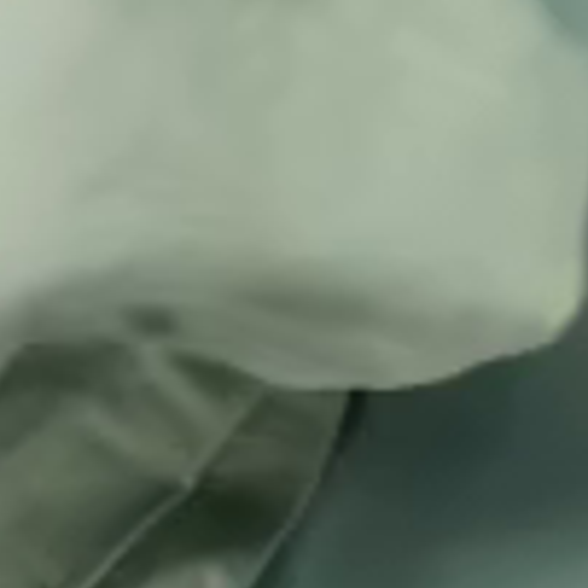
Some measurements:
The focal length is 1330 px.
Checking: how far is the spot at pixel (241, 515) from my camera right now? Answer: 9.3 inches
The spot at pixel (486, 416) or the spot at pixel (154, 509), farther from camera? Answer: the spot at pixel (154, 509)
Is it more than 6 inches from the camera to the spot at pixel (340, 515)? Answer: yes
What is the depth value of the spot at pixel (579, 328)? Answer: 7.9 inches
